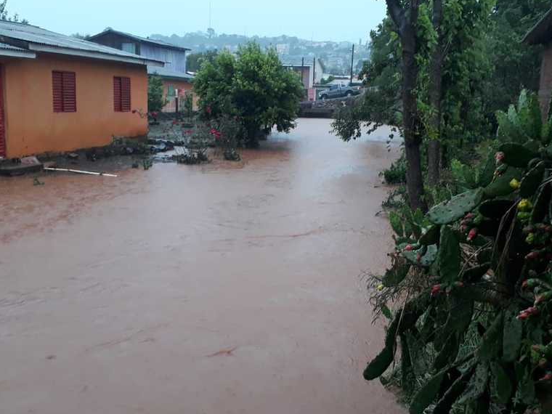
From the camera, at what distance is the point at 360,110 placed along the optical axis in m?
14.5

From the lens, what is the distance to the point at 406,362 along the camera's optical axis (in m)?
3.36

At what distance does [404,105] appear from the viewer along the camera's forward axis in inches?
259

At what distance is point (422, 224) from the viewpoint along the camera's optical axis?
3114 mm

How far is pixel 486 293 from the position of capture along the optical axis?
2715 millimetres

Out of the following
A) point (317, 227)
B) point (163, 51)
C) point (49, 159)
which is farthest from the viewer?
point (163, 51)

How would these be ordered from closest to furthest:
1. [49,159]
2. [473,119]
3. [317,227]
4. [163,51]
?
[317,227] → [473,119] → [49,159] → [163,51]

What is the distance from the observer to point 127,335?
17.9 feet

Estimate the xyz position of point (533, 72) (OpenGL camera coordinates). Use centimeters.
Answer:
(741, 386, -1731)

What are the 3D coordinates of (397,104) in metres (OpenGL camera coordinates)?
(2.58, 2.18, -12.76)

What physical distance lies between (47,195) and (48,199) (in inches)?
15.1

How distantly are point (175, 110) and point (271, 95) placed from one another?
42.9 ft

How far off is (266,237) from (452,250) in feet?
21.7

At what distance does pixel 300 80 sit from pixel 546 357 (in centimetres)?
1946

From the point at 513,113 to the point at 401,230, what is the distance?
0.80 m

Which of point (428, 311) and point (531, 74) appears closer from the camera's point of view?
point (428, 311)

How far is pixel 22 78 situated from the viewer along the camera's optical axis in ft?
46.0

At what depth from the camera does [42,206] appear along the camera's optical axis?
10.6 meters

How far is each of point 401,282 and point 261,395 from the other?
1.74m

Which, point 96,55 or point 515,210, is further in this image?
point 96,55

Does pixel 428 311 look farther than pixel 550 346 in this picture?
Yes

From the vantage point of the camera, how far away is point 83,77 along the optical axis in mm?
16300

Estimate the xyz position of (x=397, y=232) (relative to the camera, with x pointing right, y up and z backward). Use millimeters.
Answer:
(646, -137, -3205)
